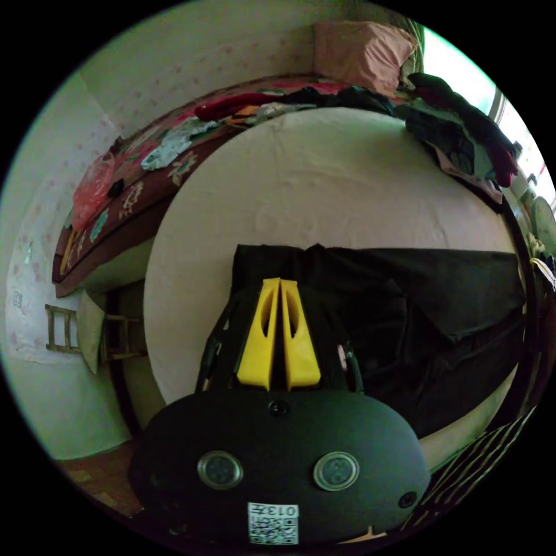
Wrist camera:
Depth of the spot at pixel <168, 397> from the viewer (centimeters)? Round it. 19 centimetres.
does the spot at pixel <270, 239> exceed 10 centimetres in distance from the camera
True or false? True.
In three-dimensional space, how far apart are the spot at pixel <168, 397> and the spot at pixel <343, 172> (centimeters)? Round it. 50 centimetres.
